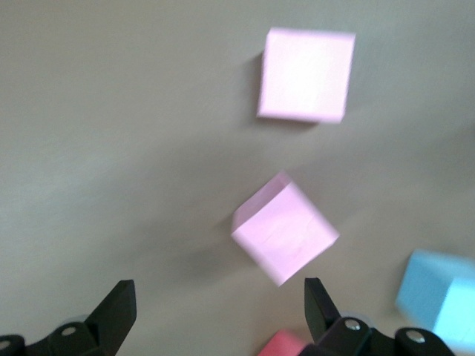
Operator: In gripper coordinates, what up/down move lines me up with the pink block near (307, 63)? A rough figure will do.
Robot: Up: 5 inches
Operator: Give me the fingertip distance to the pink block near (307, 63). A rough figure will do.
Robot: About 7 inches
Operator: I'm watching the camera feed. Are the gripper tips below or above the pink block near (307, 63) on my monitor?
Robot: Below
